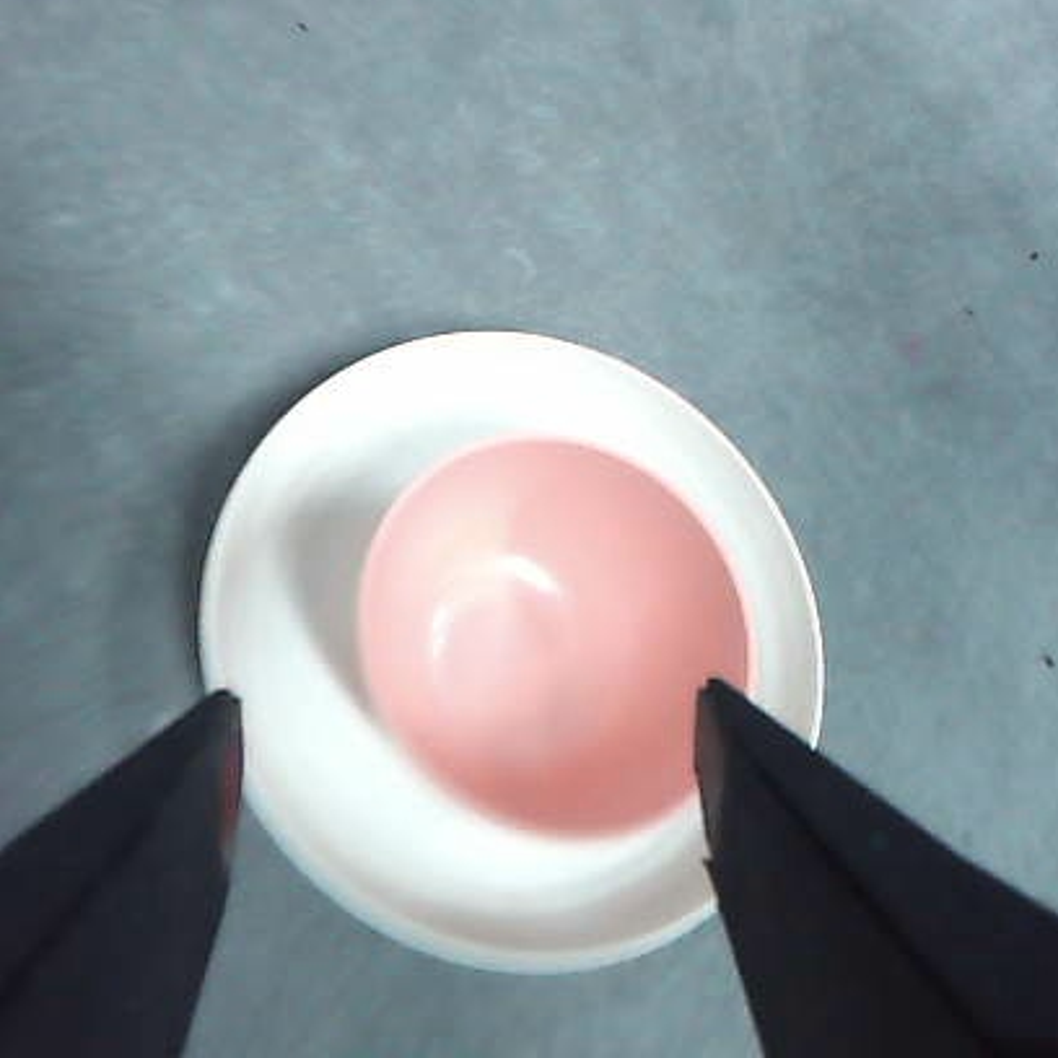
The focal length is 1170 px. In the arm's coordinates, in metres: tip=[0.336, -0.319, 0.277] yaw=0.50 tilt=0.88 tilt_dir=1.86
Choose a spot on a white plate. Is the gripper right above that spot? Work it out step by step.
White plate: at (481, 890)
Going straight down, the gripper lands at: (274, 946)
Error right in the picture ≈ 0.060 m
Error up in the picture ≈ 0.015 m
Picture right, in the arm's axes = (cos(yaw), sin(yaw)) = (cos(0.50), sin(0.50)) = (0.878, 0.479)
Picture up, in the arm's axes = (-sin(yaw), cos(yaw)) = (-0.479, 0.878)
Move = error right × picture right + error up × picture up = 0.060 × (0.878, 0.479) + 0.015 × (-0.479, 0.878) = (0.045, 0.042) m
New position = tip + move = (0.336, -0.319) + (0.045, 0.042) = (0.381, -0.277) m
Length of the move = √(0.045² + 0.042²) = 0.062 m
Lined up (within 0.02 m)? 0.062 ≥ 0.02, so no
